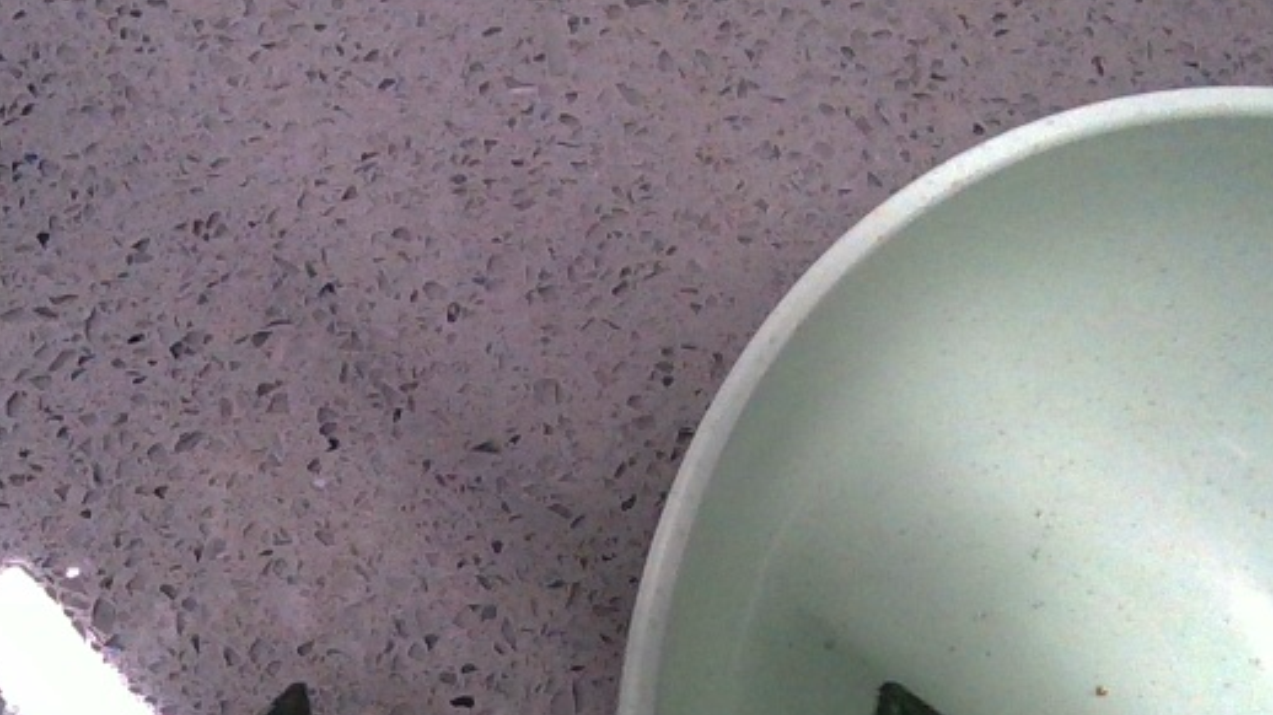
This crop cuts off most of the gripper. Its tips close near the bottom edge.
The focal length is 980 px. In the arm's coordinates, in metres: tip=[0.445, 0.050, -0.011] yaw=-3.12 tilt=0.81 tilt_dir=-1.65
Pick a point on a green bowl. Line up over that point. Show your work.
Green bowl: pixel (976, 480)
Where the gripper would land: (572, 710)
Gap right in the picture ≈ 0.059 m
Gap up in the picture ≈ 0.032 m
Picture right, in the arm's axes = (cos(yaw), sin(yaw)) = (cos(-3.12), sin(-3.12)) = (-1.000, -0.022)
Picture up, in the arm's axes = (-sin(yaw), cos(yaw)) = (0.022, -1.000)
Move = gap right * picture right + gap up * picture up = 0.059 * (-1.000, -0.022) + 0.032 * (0.022, -1.000) = (-0.058, -0.033) m
Target = tip + move = (0.445, 0.050) + (-0.058, -0.033) = (0.387, 0.017) m
Distance to move = sqrt((-0.058)^2 + (-0.033)^2) = 0.067 m
Lined up to begin with (within 0.02 m)? 0.067 >= 0.02, so no
